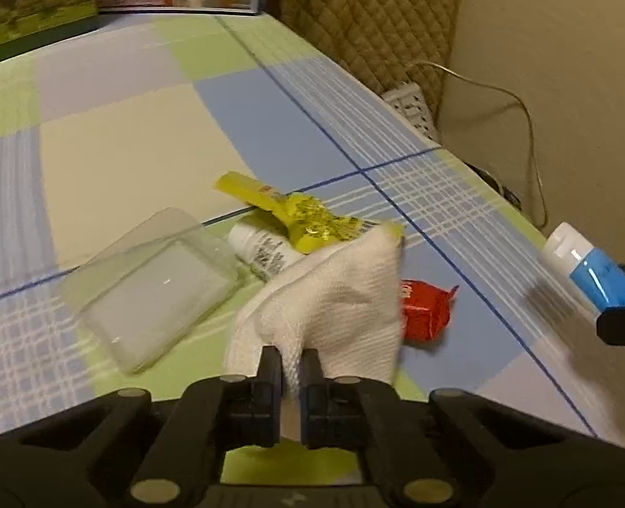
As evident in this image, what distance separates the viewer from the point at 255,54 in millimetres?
455

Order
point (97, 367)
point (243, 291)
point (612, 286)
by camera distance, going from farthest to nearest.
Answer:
point (243, 291) → point (97, 367) → point (612, 286)

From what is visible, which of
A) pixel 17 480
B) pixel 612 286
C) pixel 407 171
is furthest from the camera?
pixel 407 171

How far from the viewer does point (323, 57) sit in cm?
46.7

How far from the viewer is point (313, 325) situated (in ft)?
0.463

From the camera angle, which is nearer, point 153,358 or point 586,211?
point 153,358

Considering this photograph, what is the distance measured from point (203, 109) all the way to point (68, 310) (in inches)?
8.43

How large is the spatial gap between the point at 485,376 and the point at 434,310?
0.055m

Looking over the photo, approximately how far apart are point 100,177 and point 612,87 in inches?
29.11

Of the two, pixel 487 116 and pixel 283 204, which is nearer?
pixel 283 204

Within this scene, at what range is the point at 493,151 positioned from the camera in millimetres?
881

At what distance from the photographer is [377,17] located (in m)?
0.724

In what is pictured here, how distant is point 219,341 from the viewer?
9.36 inches

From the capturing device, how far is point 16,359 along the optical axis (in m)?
0.209

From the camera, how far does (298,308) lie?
0.462 feet

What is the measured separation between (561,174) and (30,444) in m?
0.875

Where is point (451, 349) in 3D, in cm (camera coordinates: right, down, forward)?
(7.8, 5.3, 24.9)

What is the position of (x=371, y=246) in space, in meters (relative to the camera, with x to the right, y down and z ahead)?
(0.021, -0.003, 0.166)

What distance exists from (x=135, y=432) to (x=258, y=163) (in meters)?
0.276

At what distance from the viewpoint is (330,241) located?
0.252 m

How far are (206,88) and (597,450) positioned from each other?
16.15 inches

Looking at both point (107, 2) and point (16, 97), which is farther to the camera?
point (107, 2)

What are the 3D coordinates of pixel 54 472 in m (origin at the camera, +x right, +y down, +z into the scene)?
(-0.039, 0.034, 0.058)
